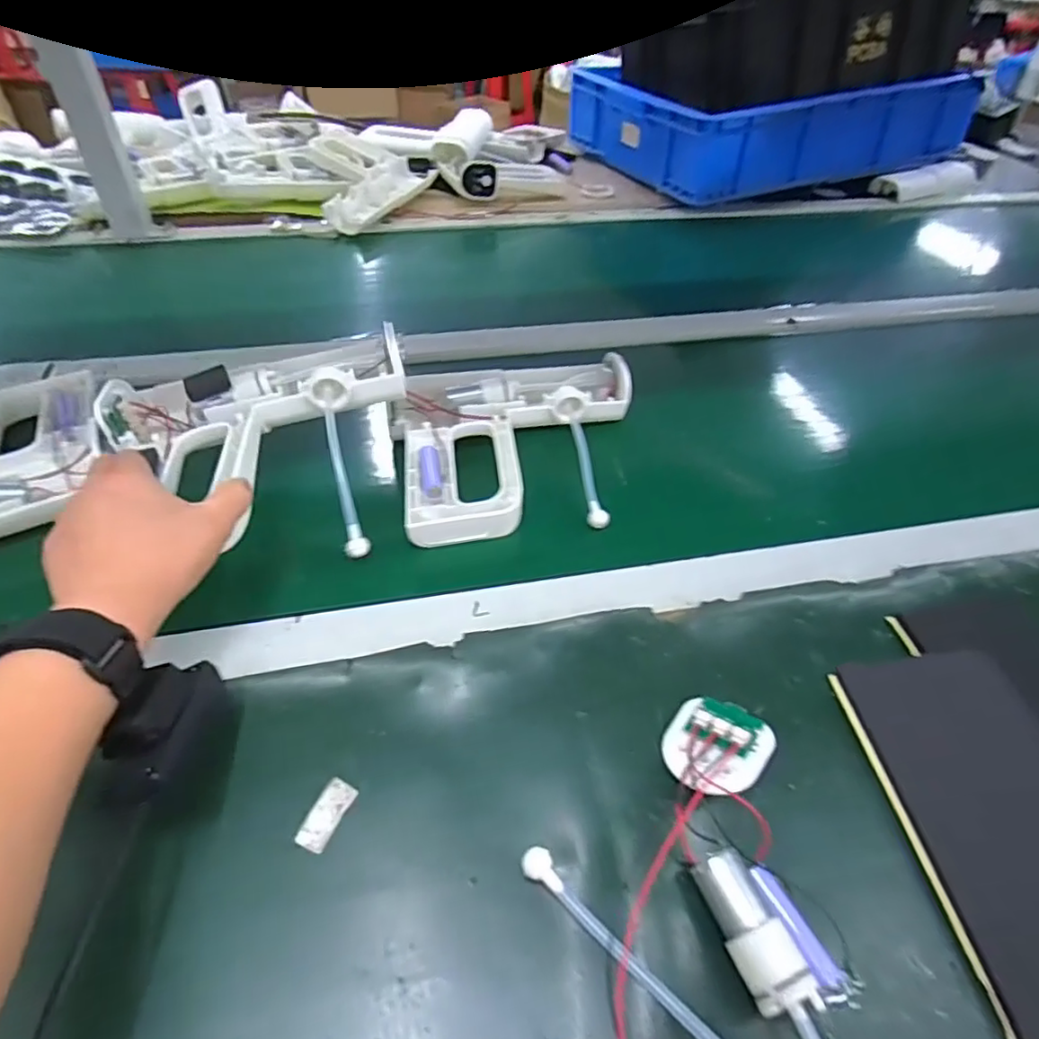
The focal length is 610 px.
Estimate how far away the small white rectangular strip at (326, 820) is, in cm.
31.2
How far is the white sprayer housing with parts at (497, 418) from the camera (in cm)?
51.4
